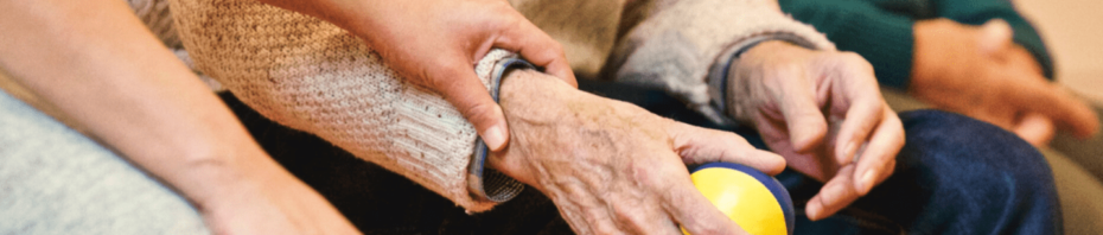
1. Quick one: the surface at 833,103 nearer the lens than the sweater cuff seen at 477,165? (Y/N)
N
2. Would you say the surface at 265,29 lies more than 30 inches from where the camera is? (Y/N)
N
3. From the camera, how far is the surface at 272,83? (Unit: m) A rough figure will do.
0.36
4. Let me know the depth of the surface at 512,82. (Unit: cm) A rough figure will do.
34
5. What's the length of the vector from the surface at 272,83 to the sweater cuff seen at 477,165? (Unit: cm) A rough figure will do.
13
